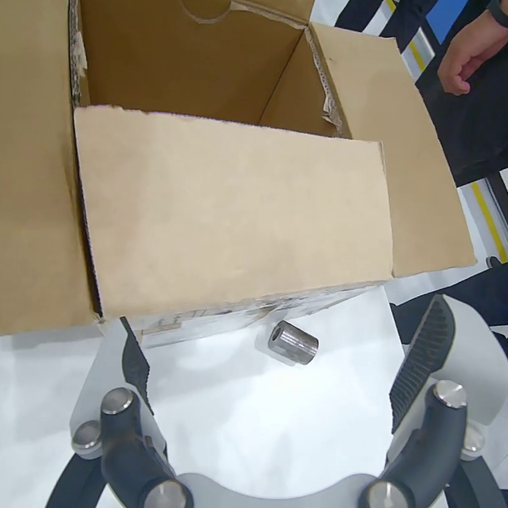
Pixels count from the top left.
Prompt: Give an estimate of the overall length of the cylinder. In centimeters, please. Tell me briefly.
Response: About 5.6 cm.

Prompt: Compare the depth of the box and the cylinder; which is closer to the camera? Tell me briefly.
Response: It's the box.

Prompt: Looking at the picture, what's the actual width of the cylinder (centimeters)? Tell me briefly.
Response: Something like 3.6 cm.

